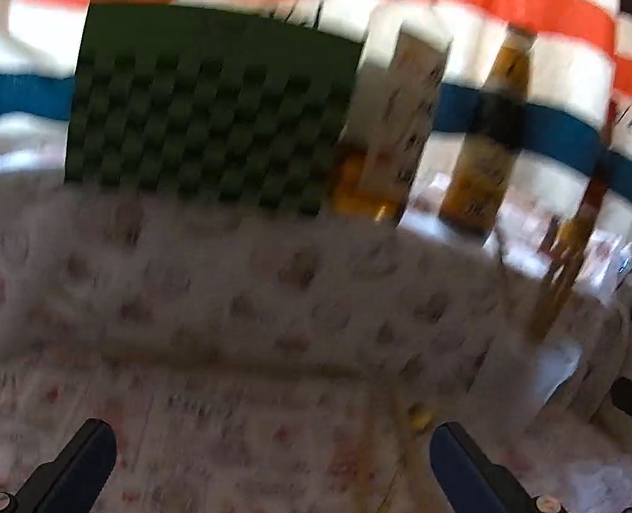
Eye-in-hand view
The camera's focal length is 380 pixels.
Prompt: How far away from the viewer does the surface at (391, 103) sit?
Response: 26.5 centimetres

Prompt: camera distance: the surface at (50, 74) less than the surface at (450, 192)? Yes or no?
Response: Yes

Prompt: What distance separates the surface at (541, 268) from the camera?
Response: 36.9 centimetres

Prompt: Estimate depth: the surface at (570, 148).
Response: 30.1 centimetres

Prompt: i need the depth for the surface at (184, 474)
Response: 18.9 centimetres

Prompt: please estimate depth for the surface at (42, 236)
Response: 22.2 centimetres

